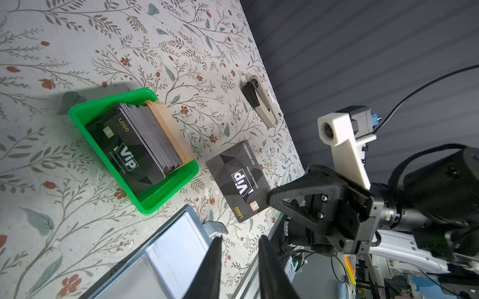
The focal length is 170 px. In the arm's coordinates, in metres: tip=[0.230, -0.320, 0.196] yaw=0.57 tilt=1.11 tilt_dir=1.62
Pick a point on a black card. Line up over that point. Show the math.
Black card: pixel (237, 181)
Spot straight below the gripper: (134, 238)
Error right in the image ≈ 0.062 m
Error up in the image ≈ 0.058 m
Image right, in the arm's axes = (cos(yaw), sin(yaw)) = (cos(0.57), sin(0.57)) = (0.842, 0.540)
Image up, in the arm's axes = (-sin(yaw), cos(yaw)) = (-0.540, 0.842)
Move = error right × image right + error up × image up = 0.062 × (0.842, 0.540) + 0.058 × (-0.540, 0.842) = (0.021, 0.082) m
Target = tip + move = (0.230, -0.320) + (0.021, 0.082) = (0.251, -0.238) m
Distance to move = √(0.021² + 0.082²) = 0.085 m
Lined up before moving (within 0.02 m)? 0.085 ≥ 0.02, so no
